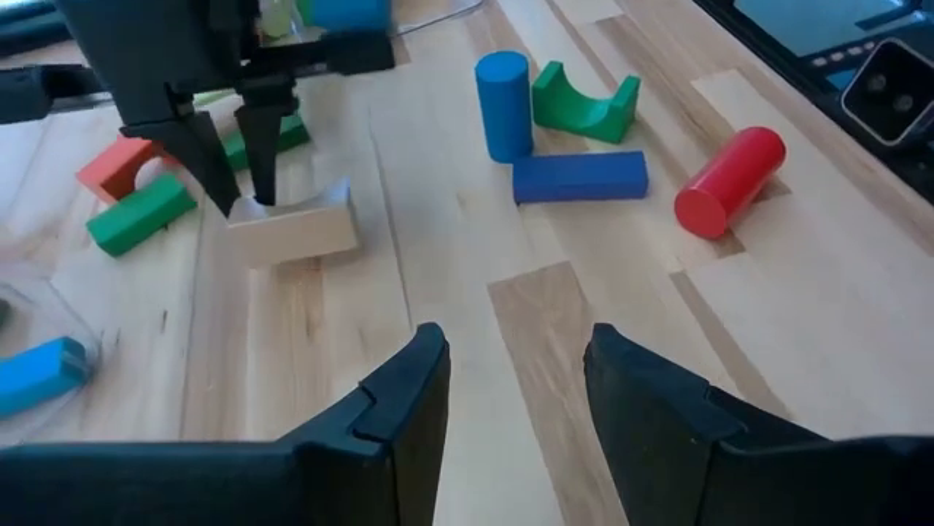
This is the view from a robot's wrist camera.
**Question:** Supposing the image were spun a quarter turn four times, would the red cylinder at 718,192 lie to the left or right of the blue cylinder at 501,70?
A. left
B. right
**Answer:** B. right

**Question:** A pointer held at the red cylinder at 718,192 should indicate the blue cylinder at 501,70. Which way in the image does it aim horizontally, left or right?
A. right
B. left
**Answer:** B. left

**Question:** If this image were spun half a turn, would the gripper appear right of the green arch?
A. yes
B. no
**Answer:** A. yes

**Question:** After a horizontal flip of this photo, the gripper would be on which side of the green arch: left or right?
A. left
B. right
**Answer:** B. right

